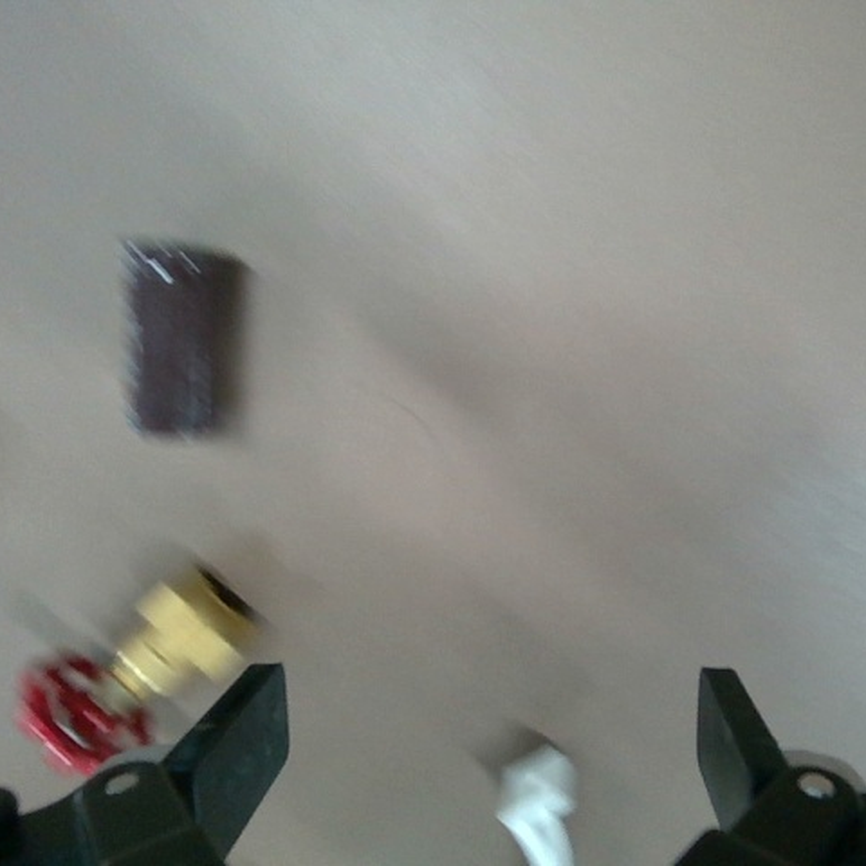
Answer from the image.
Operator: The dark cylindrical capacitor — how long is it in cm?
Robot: 6.1 cm
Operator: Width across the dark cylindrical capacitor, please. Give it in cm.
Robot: 3.2 cm
